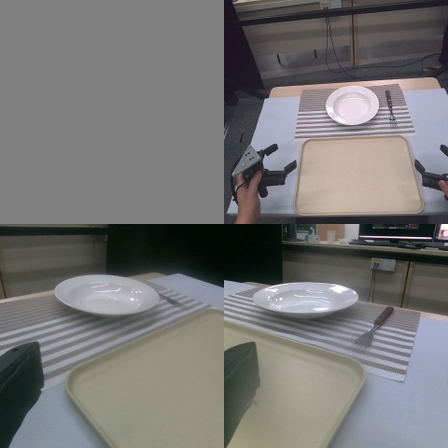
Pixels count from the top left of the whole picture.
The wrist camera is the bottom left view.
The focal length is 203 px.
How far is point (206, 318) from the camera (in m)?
0.418
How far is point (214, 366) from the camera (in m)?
0.293
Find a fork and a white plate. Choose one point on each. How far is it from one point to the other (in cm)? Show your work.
Fork: at (172, 299), depth ≈ 50.2 cm
White plate: at (106, 294), depth ≈ 47.3 cm
Offset across the image ≈ 16.0 cm
Depth offset = 50.2 − 47.3 = 2.9 cm
Straight-line distance = √(offset across the image² + depth offset²) = √(16.0² + 2.9²) = 16.3 cm
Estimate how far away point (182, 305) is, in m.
0.478
